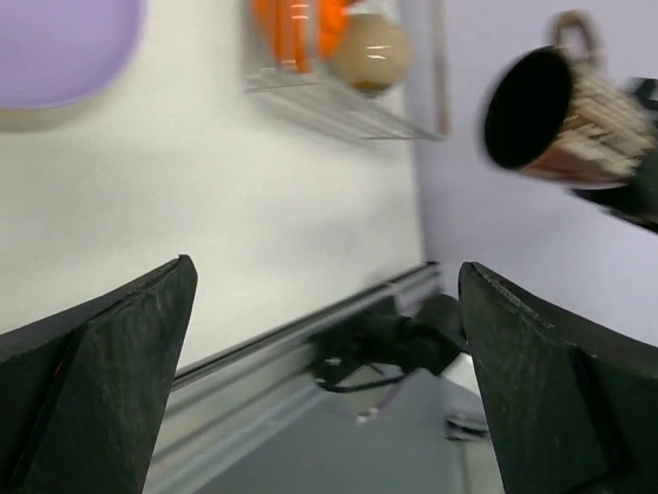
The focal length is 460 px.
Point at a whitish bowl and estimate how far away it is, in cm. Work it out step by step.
Position in the image: (372, 52)
Endpoints: (355, 88), (389, 22)
Size in pixels = sqrt((389 - 355)**2 + (88 - 22)**2) = 74 px
Actual size ~ 9.1 cm
Distance = focal length * actual size / size in pixels = 460 * 9.1 / 74 = 56.6 cm
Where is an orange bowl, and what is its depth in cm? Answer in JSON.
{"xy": [288, 5], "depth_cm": 44.3}
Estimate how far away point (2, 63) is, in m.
0.283
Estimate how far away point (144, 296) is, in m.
0.112
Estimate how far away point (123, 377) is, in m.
0.102
